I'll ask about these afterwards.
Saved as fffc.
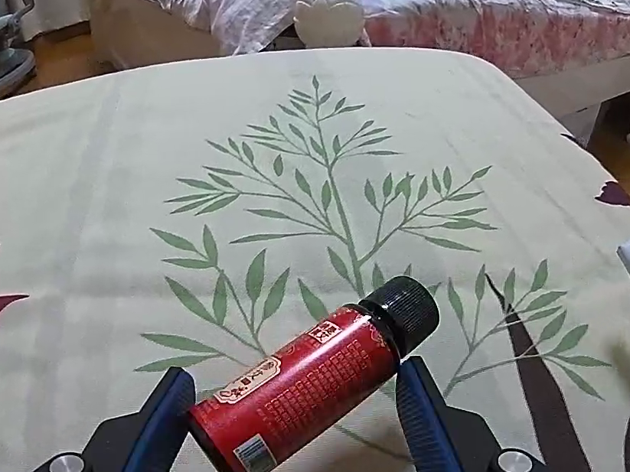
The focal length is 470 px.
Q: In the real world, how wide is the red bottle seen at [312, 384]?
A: 0.9 inches.
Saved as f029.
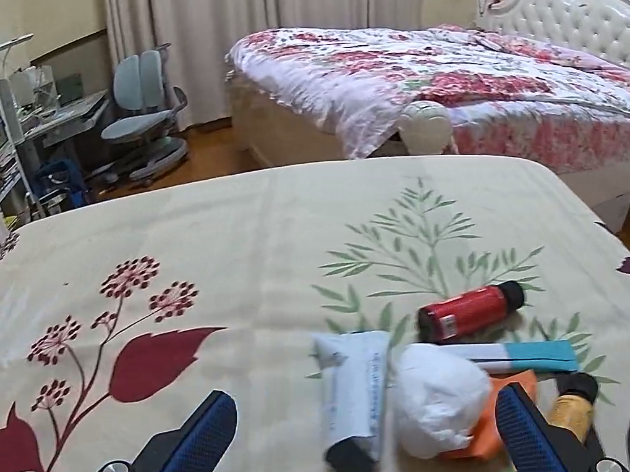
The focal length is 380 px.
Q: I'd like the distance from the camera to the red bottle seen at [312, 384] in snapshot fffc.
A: 4.2 inches.
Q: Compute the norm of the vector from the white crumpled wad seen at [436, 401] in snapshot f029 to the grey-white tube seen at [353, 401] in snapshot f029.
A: 1.4 inches.
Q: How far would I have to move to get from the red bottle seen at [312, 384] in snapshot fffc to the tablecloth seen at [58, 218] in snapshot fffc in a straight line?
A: 6.9 inches.
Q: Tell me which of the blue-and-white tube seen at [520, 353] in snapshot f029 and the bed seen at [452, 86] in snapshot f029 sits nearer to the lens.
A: The blue-and-white tube.
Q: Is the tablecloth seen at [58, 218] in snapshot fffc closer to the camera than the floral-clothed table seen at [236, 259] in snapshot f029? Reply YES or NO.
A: YES.
